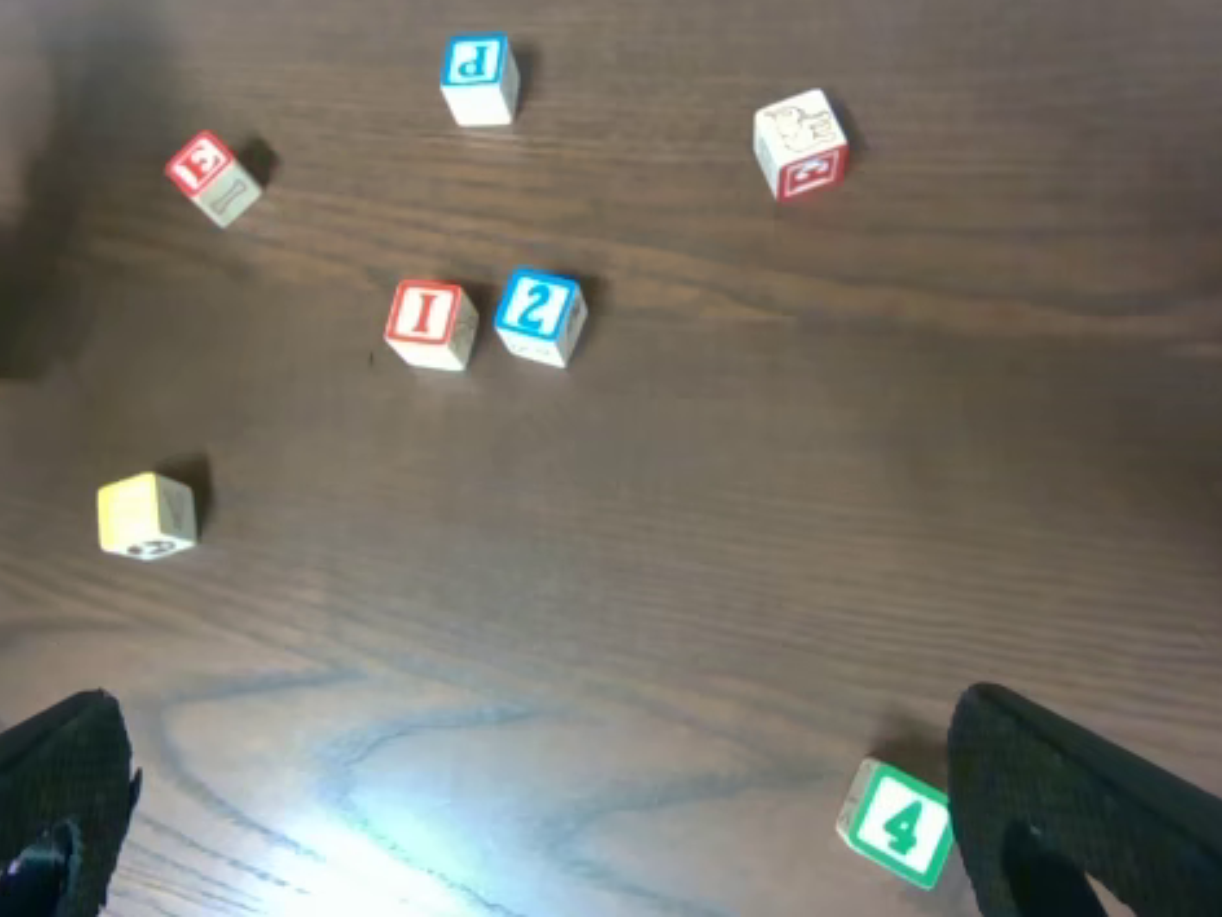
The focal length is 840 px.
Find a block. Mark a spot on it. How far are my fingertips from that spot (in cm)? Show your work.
Where the fingertips would meet: pixel (523, 755), depth: about 9.5 cm
Block: pixel (477, 60), depth: about 40.3 cm
Forward = object depth - fingertip depth = 40.3 - 9.5 = 30.8 cm
Right of the fingertips: about -2.3 cm
Down from the fingertips: about -22.0 cm
Straight-line distance = sqrt(forward^2 + right^2 + down^2) = sqrt(30.8^2 + (-2.3)^2 + (-22.0)^2) = 37.9 cm
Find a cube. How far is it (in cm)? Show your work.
Position in the image: (801, 143)
Opposite edges: (785, 102), (816, 188)
Apparent size = sqrt((816 - 785)^2 + (188 - 102)^2) = 91 px
True size: about 3.9 cm
Distance = focal length * true size / apparent size = 840 * 3.9 / 91 = 36.0 cm
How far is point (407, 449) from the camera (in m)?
0.390
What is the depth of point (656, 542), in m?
0.352
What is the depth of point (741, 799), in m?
0.318
